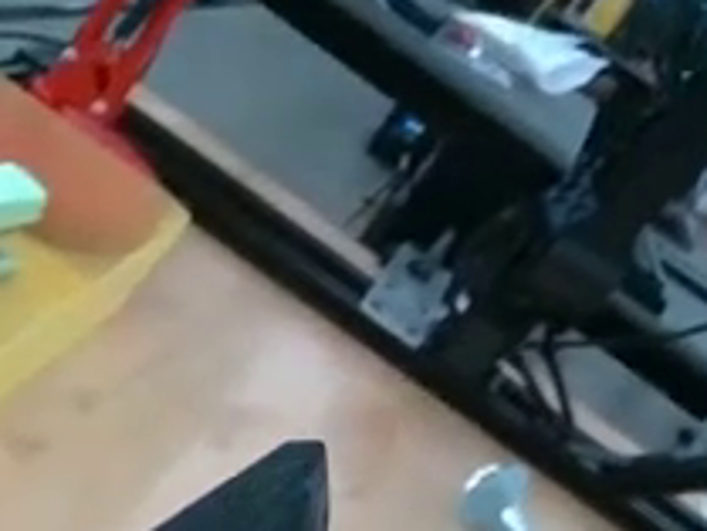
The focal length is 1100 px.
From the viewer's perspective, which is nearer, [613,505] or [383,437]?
[383,437]

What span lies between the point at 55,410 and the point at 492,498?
265 mm

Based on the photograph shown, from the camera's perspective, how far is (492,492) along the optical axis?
2.127 ft

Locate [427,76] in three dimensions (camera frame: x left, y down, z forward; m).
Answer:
(-0.075, -0.186, 1.083)

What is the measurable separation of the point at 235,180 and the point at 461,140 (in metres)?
0.311

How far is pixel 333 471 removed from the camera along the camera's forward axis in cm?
61.0

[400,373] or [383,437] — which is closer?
[383,437]

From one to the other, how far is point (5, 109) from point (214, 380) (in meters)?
0.185

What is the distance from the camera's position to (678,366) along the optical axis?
1.088 metres

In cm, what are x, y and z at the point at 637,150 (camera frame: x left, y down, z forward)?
(-18.7, -7.5, 70.5)

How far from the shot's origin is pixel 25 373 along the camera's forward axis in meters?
0.499

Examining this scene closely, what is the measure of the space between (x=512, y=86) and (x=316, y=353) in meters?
0.543

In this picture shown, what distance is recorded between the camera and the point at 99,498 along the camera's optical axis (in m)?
0.478

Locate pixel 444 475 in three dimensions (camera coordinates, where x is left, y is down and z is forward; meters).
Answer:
(-0.059, 0.132, 0.686)

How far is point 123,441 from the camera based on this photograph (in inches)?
20.58

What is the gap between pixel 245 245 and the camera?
78.8 cm

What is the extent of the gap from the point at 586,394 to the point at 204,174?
1.270 ft

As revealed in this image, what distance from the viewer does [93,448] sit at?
504mm

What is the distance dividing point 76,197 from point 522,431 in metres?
0.349

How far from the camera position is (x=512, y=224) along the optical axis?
2.570 ft
